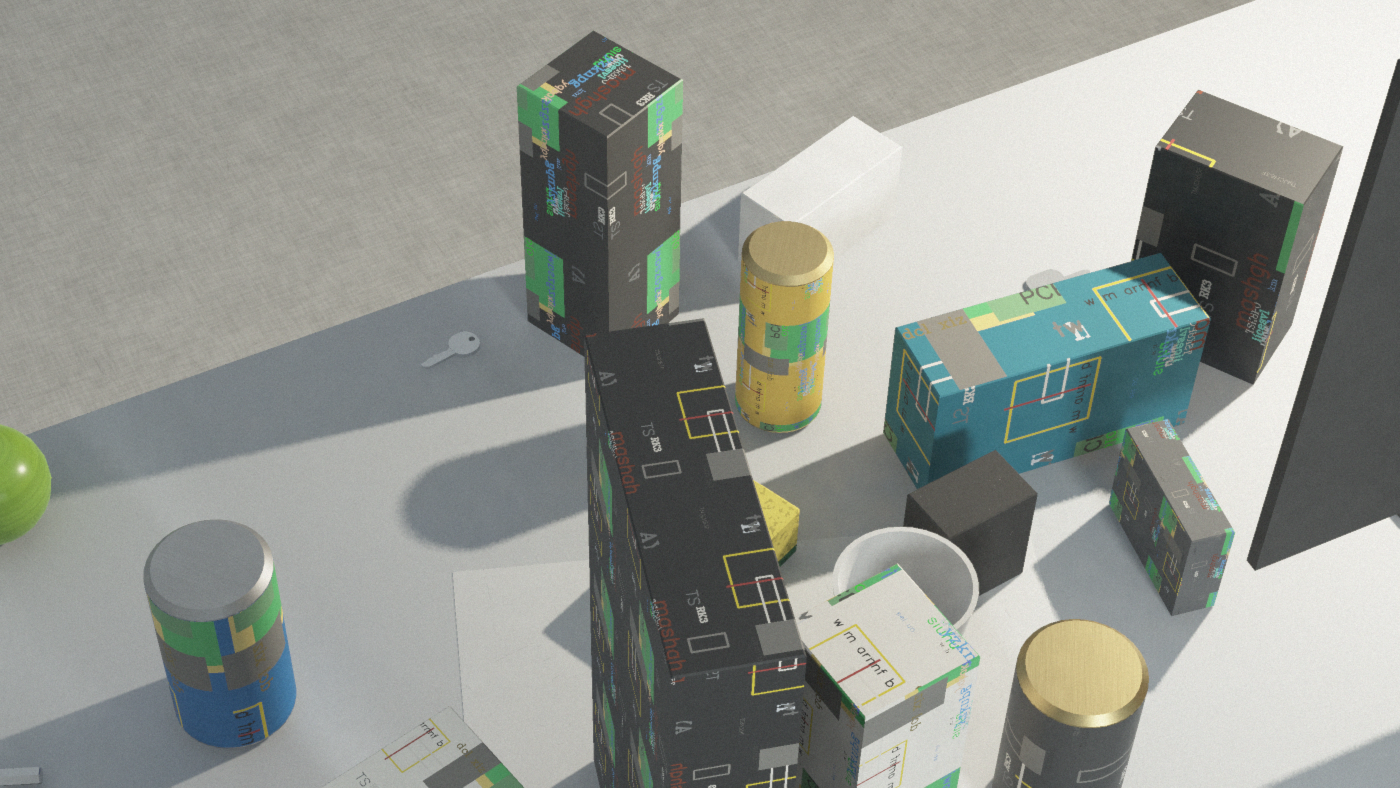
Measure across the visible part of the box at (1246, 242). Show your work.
True size ~ 10.7 cm
Edge pixels: (1141, 212), (1310, 261)
Size in the image = sqrt((1310 - 1141)**2 + (261 - 212)**2) = 176 px
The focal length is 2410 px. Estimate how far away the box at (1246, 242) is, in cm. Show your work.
Distance from the camera = focal length * true size / size in the image = 2410 * 10.7 / 176 = 146.5 cm
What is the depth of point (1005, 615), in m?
1.371
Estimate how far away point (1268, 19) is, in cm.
174.0
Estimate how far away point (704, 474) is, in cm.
100.0
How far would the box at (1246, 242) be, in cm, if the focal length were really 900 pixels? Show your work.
Distance from the camera = focal length * true size / size in the image = 900 * 10.7 / 176 = 54.7 cm
